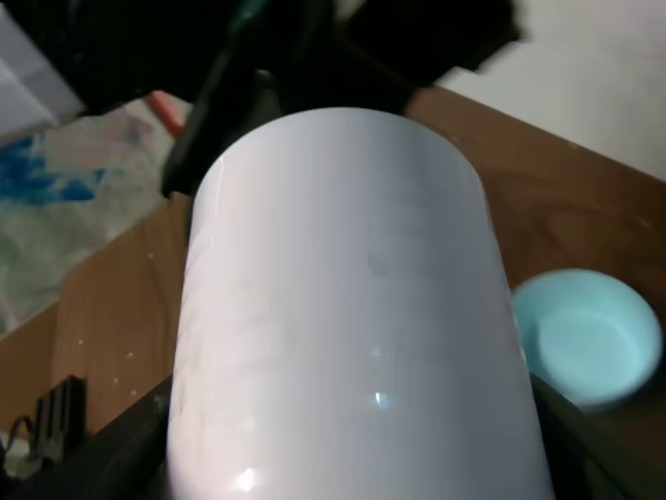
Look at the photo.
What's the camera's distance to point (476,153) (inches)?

24.4 in

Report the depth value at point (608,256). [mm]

428 mm

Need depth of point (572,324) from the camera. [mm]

395 mm

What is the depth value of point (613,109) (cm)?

45.4 cm

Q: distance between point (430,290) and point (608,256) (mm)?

436 mm

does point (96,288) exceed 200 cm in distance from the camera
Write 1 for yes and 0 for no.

0

